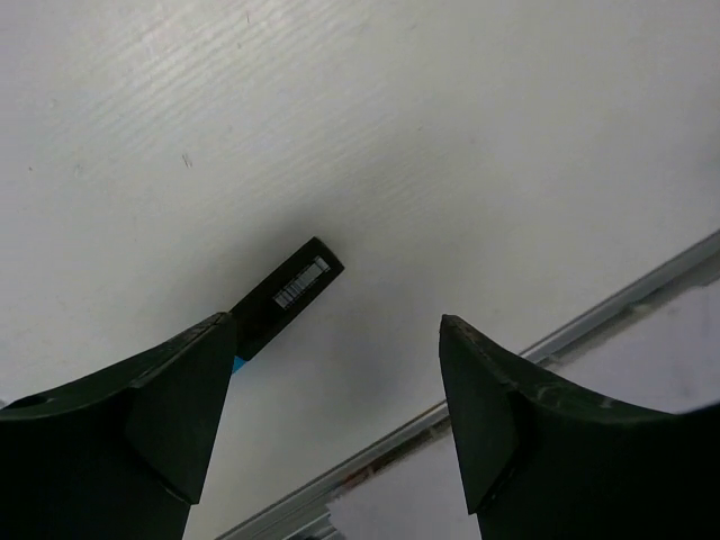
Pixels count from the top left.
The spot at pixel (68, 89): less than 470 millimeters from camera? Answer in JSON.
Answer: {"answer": true}
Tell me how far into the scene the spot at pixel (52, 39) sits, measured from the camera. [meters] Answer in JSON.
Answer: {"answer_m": 0.186}
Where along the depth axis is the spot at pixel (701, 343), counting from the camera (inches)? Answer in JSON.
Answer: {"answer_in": 11.9}
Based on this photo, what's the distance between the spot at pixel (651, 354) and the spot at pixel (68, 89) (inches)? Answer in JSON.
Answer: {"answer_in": 14.7}
